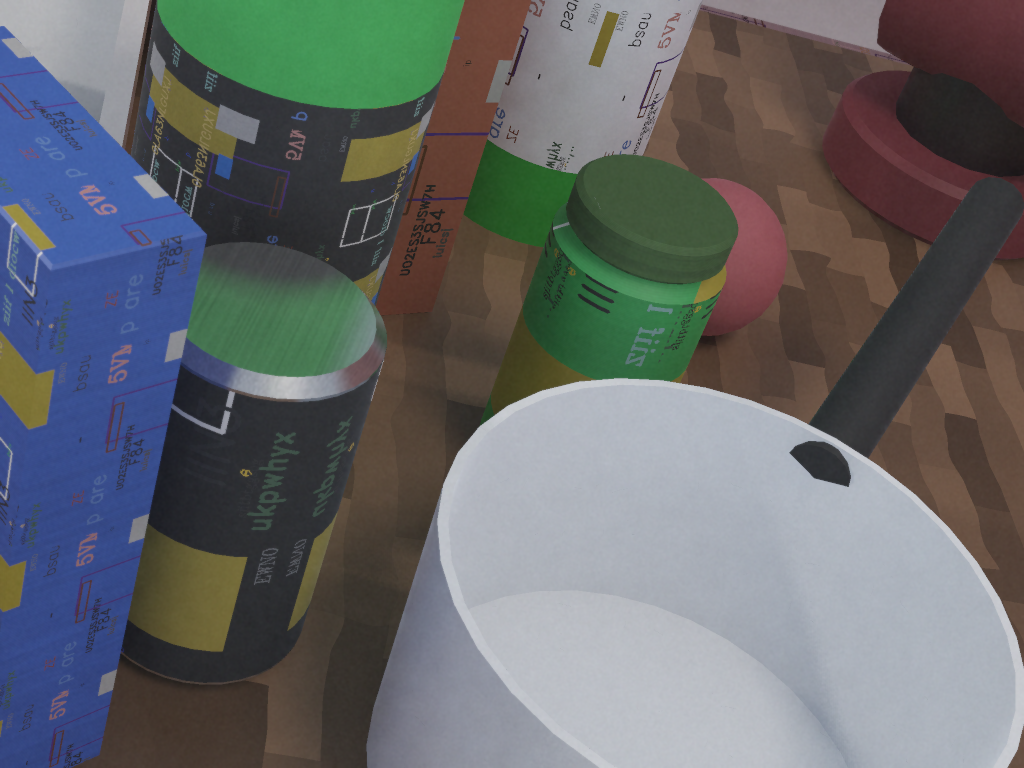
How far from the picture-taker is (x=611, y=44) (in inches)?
26.62

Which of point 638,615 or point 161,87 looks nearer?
point 161,87

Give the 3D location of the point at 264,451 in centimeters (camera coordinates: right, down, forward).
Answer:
(-6.5, 1.8, 43.7)

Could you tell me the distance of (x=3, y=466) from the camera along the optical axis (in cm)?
37.6

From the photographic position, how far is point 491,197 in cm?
72.8

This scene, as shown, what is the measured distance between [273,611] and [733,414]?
156 mm

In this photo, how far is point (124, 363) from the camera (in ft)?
1.209

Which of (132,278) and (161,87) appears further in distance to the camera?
(161,87)

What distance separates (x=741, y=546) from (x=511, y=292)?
0.194m

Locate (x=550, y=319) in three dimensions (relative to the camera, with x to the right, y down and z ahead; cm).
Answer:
(1.3, -2.2, 56.1)

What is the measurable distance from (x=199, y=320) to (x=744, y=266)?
0.300 m

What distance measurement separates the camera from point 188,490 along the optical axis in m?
0.447

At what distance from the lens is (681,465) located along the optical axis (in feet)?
1.766

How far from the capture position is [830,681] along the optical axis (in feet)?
1.797

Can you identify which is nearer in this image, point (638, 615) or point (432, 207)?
point (638, 615)

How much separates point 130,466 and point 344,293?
0.303 feet

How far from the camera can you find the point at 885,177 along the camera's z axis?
83.4cm

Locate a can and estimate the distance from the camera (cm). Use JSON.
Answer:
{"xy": [252, 462], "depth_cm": 43.9}
